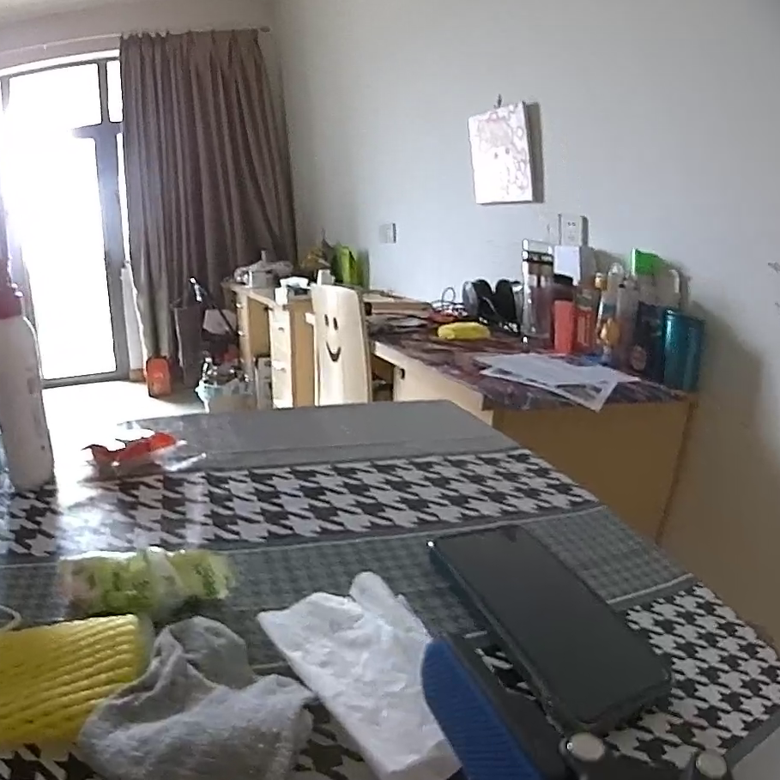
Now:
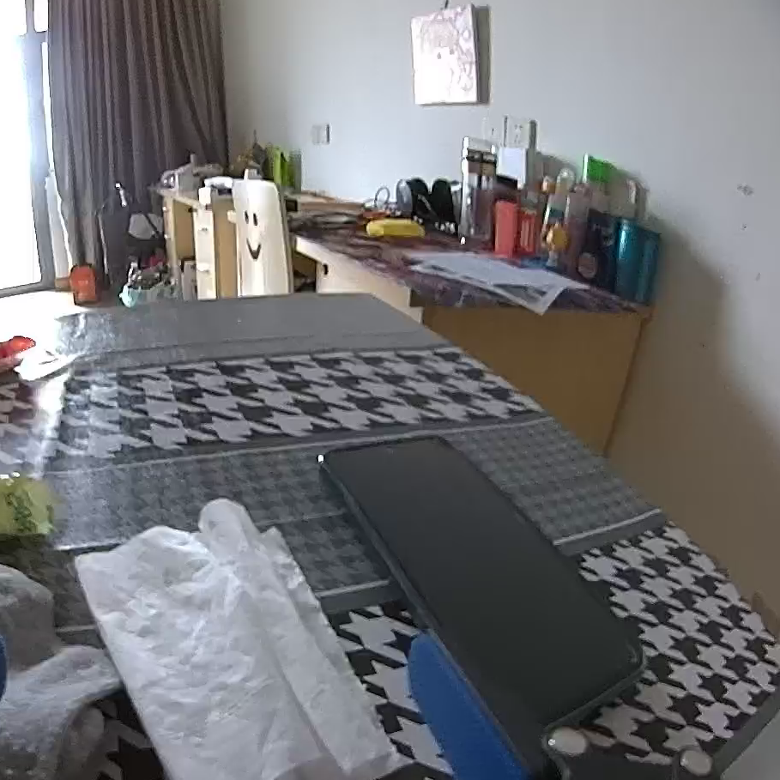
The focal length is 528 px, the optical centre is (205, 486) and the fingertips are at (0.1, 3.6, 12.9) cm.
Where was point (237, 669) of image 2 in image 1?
[397, 683]
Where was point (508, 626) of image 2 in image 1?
[574, 658]
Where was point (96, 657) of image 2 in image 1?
[290, 681]
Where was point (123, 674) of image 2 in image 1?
[316, 689]
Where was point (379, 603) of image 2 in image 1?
[481, 647]
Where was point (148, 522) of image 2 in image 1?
[304, 590]
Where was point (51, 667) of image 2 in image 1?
[262, 686]
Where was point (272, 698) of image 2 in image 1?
[423, 699]
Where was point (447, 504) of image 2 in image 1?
[527, 576]
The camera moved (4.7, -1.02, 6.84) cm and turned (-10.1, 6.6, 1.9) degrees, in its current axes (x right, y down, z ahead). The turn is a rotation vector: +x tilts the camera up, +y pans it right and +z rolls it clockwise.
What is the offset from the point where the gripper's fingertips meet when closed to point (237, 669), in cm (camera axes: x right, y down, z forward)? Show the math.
Same point in image 1: (397, 683)
Lens distortion: too large to triangulate
Depth by eye ≈ 14.1 cm
Right of the camera ≈ 0.9 cm
Down from the camera ≈ 5.1 cm
Offset = (right, down, depth) − fingertips = (0.9, 5.1, 14.1) − (0.1, 3.6, 12.9) = (0.8, 1.5, 1.2) cm
Would closing now pinch that exact spot? maybe
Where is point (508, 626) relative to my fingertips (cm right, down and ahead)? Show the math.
Same point in image 1: (574, 658)
Lens distortion: too large to triangulate
Depth by eye ≈ 15.5 cm
Right of the camera ≈ 10.4 cm
Down from the camera ≈ 4.8 cm
Offset = (right, down, depth) − fingertips = (10.4, 4.8, 15.5) − (0.1, 3.6, 12.9) = (10.3, 1.2, 2.6) cm
Would closing now pinch that exact spot? no
